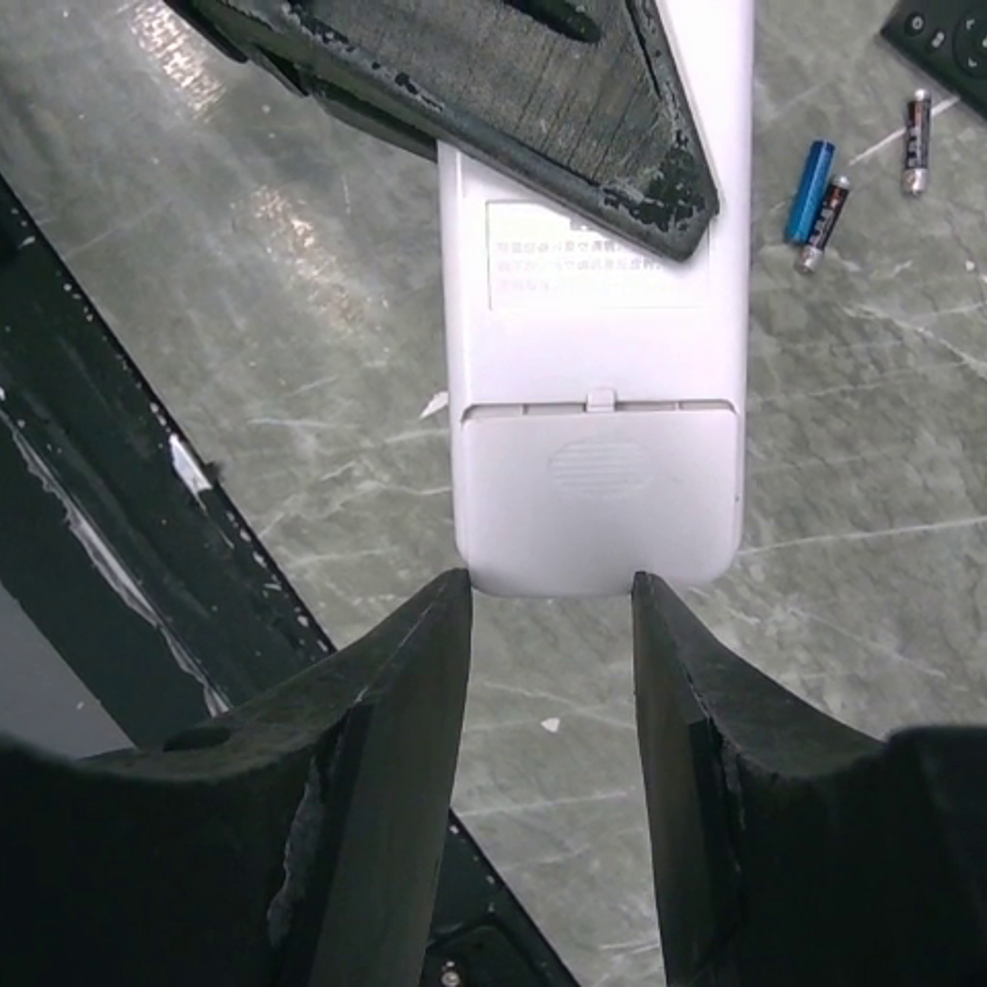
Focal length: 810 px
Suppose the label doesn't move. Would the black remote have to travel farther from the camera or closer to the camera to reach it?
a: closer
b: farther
a
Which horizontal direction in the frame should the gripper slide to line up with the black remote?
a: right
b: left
a
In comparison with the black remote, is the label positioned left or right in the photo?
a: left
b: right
a
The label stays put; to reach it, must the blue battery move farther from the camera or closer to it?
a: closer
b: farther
a
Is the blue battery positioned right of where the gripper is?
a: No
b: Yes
b
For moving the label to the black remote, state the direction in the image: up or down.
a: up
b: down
a
